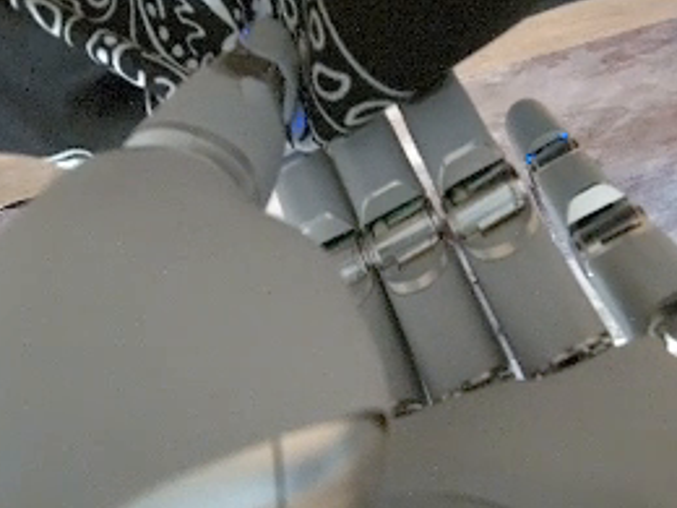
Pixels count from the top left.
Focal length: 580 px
The spot at <167, 45> is at a depth of sixteen centimetres.
The camera is separated from the spot at <511, 53> by fifty-three centimetres.
The z-distance from the camera to the spot at <368, 134> is thirteen centimetres.
The spot at <613, 160> appears at a camera distance of fifty-four centimetres.
Relative to the camera, the spot at <514, 58> sits at a depth of fifty-four centimetres.
The range from the camera to the spot at <555, 102> is fifty-six centimetres.
The spot at <509, 87> sits fifty-seven centimetres from the camera.
As the crow flies, the spot at <613, 160> to the spot at <509, 87> is twelve centimetres.
